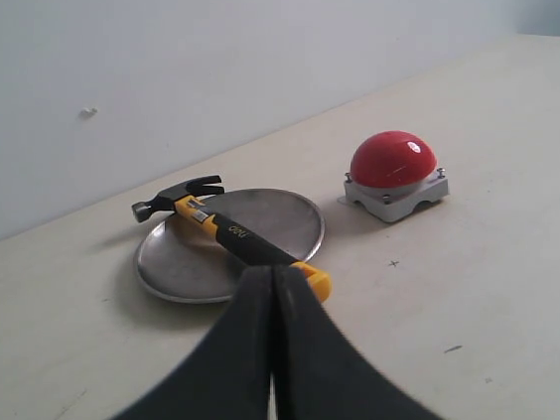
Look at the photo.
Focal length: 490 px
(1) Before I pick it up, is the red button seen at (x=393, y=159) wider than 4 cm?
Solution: yes
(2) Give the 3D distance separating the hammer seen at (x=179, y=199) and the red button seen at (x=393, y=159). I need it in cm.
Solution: about 25.0 cm
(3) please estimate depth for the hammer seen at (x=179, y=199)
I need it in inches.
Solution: about 22.7 in
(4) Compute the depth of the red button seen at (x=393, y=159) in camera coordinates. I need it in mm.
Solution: about 504 mm
